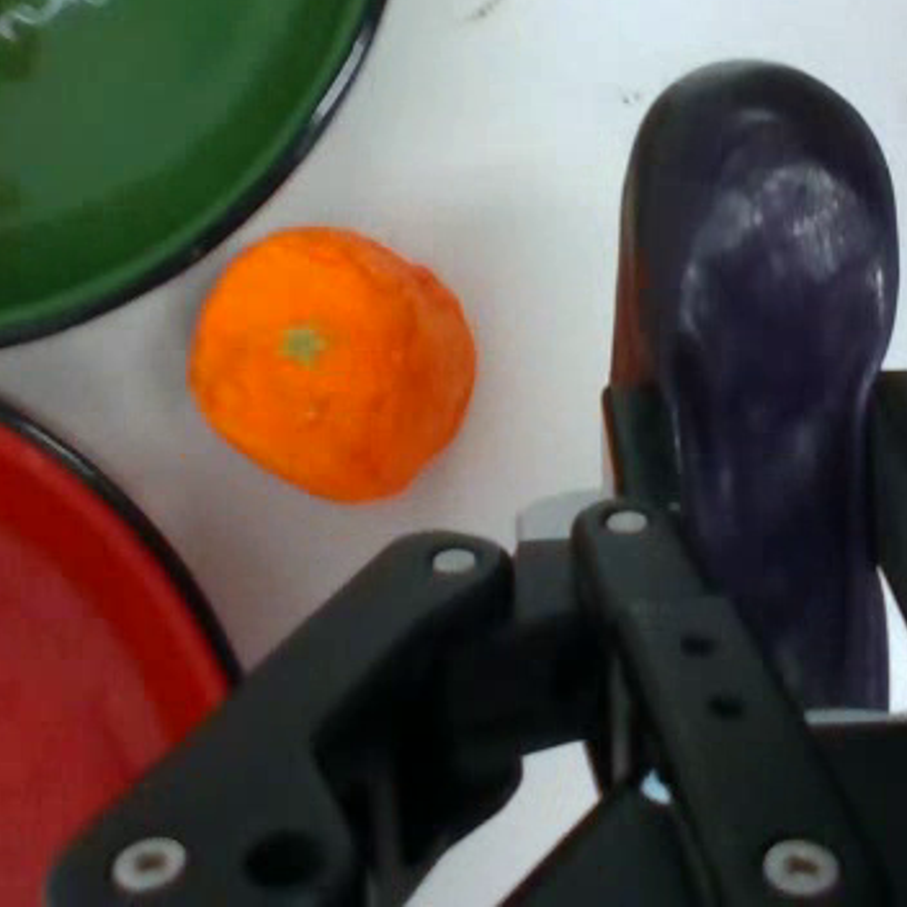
Input: Is the orange near (x=333, y=362) less than 0.1 m wide from edge to edge?
Output: yes
Input: To head to the purple eggplant, should the green plate near (x=210, y=57) move down or up in the image?
Output: down
Input: right or left: where does the orange near (x=333, y=362) have to go to get to the purple eggplant?
Output: right
Input: On screen, is the orange near (x=333, y=362) positioned down or up compared with the green plate near (x=210, y=57)?
Output: down
Input: Is the green plate near (x=210, y=57) a place that the purple eggplant reaches by moving closer to the camera or farther from the camera?
Output: farther
Input: Hey, can you tell me whether the orange near (x=333, y=362) is closer to the camera or farther from it than the purple eggplant?
Output: farther
